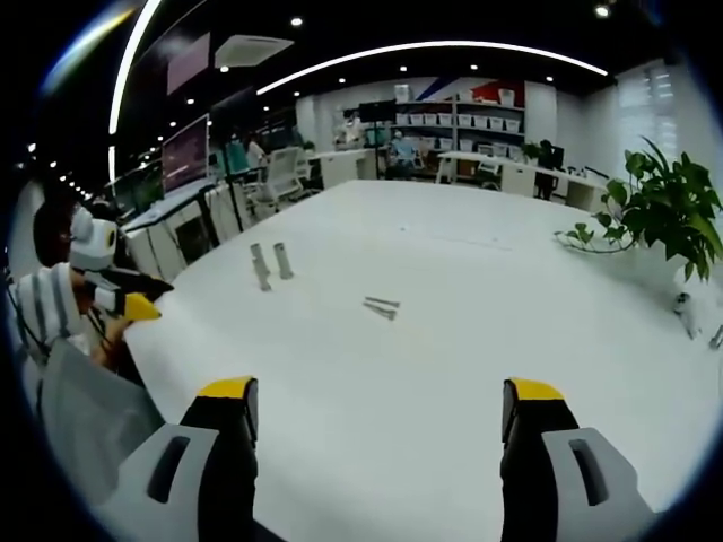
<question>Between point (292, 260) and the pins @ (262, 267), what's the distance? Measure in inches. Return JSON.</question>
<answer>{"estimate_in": 3.0}</answer>
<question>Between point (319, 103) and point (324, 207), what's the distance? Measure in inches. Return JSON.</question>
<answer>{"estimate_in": 236.1}</answer>
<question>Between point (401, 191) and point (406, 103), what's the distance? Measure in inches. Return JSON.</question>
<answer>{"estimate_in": 187.2}</answer>
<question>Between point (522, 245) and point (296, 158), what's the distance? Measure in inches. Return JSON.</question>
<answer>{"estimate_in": 101.2}</answer>
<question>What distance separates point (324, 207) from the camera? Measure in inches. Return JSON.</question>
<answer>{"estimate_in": 30.9}</answer>
